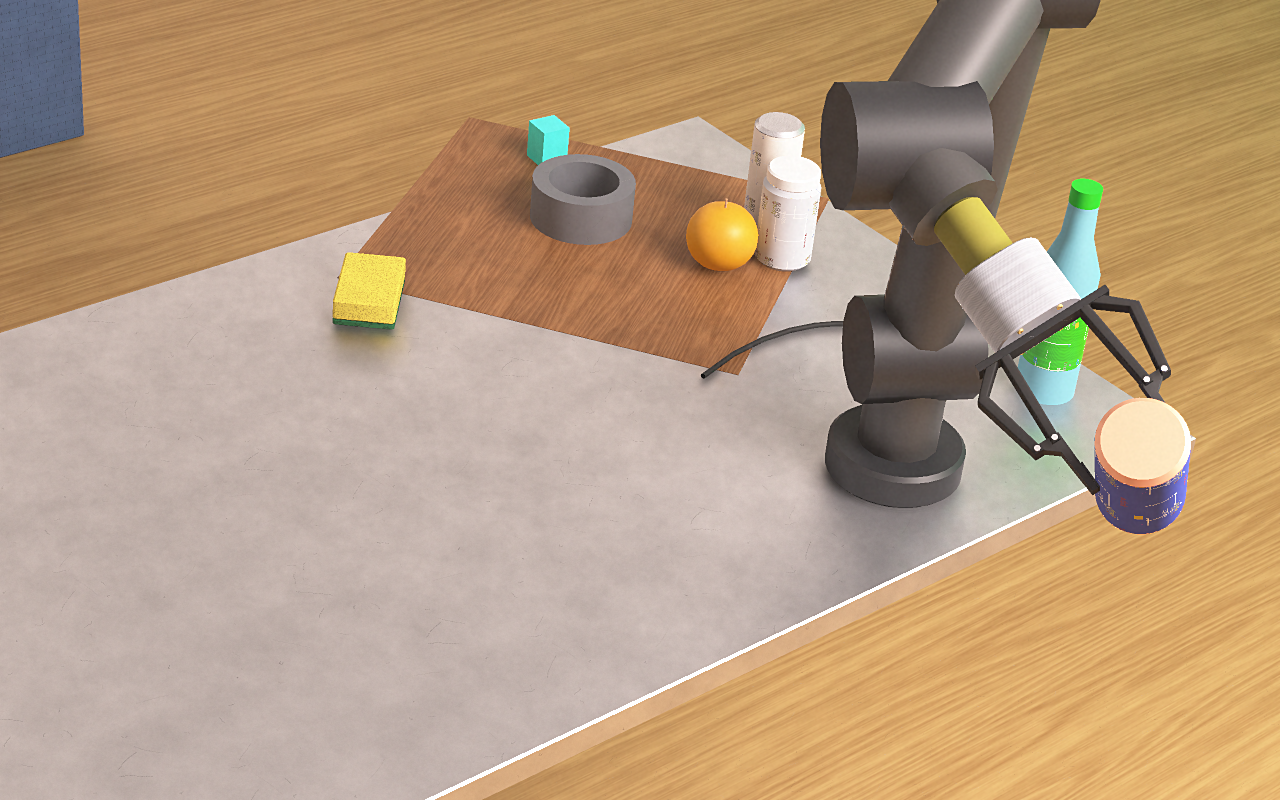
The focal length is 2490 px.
<question>Which one's nearer, the jar at (788, 213) or pixel (845, 84)?</question>
<answer>pixel (845, 84)</answer>
<question>Which one's nearer, pixel (510, 562) or the block at (547, 139)?</question>
<answer>pixel (510, 562)</answer>
<question>Which one's nearer, pixel (157, 673) or the sponge at (369, 291)?</question>
<answer>pixel (157, 673)</answer>
